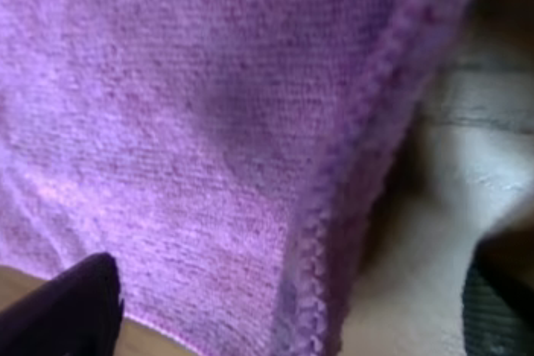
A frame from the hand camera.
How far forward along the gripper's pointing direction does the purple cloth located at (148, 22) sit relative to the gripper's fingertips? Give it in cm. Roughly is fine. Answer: Approximately 3 cm.
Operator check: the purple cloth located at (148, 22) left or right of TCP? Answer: Left.
